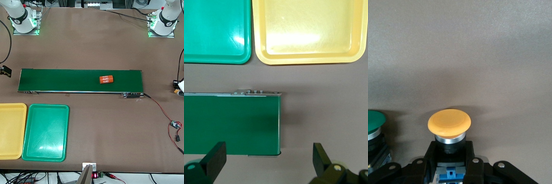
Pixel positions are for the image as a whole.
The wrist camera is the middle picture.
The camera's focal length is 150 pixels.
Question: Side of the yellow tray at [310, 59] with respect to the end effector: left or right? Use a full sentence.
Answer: To reach the yellow tray at [310, 59], the hand has to go right.

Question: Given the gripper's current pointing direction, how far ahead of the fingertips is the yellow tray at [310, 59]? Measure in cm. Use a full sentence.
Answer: Measured along the approach axis, the fingertips are short of the yellow tray at [310, 59] by 21.4 centimetres.

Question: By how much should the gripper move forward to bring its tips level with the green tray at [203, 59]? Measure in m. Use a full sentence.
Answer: The forward offset of the green tray at [203, 59] from the gripper's fingertips along the gripper's axis is 0.220 metres.

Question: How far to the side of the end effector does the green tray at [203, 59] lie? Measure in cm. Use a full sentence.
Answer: Seen from the wrist camera, the green tray at [203, 59] is offset from the fingertips by 17.9 centimetres to the left.

